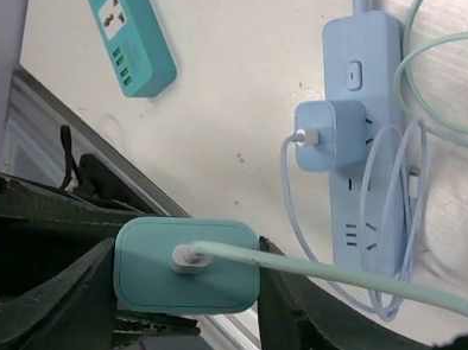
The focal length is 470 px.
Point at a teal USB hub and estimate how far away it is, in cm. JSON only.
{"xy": [140, 56], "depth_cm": 42.8}
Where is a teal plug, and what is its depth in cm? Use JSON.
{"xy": [149, 285], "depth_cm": 13.1}
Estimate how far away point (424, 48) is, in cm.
29.0
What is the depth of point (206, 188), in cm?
44.0
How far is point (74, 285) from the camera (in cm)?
10.3
